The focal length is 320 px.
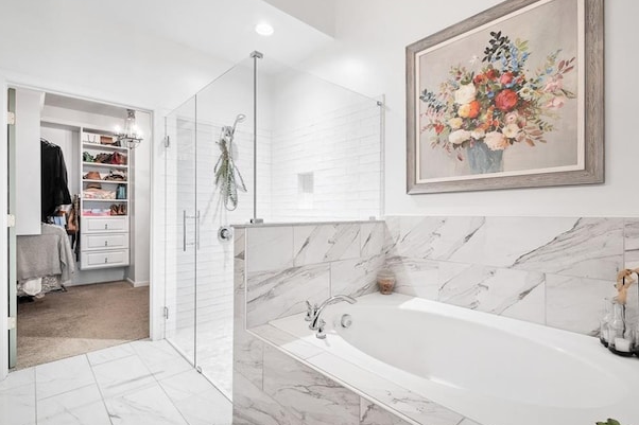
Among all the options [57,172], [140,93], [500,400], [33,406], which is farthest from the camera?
[57,172]

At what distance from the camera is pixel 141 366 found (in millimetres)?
2248

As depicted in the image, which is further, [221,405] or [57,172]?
[57,172]

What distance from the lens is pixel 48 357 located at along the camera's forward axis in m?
2.36

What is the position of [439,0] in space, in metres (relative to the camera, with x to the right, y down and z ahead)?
(0.76, -1.33, 2.03)

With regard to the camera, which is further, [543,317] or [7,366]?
[7,366]

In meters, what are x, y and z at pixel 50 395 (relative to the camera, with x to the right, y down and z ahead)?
(-1.56, 1.06, 1.90)

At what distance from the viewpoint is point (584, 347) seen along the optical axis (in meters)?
1.35

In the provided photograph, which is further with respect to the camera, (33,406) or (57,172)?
(57,172)

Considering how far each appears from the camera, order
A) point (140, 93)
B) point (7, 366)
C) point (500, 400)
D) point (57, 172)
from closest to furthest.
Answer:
point (500, 400)
point (7, 366)
point (140, 93)
point (57, 172)

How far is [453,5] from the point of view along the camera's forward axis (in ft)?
6.43

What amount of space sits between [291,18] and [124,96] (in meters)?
1.42

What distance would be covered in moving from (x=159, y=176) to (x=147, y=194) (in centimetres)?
248

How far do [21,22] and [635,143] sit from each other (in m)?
3.53

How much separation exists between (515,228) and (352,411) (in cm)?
127

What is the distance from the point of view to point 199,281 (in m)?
2.34

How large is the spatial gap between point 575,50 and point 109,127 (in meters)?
5.50

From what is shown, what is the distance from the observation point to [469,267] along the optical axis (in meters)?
1.88

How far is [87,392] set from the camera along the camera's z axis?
1.93 metres

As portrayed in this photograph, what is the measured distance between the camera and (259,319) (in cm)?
161

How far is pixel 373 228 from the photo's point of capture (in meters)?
2.25

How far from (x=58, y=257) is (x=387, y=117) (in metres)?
3.87

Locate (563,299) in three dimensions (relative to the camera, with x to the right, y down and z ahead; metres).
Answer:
(1.18, 0.42, 1.54)
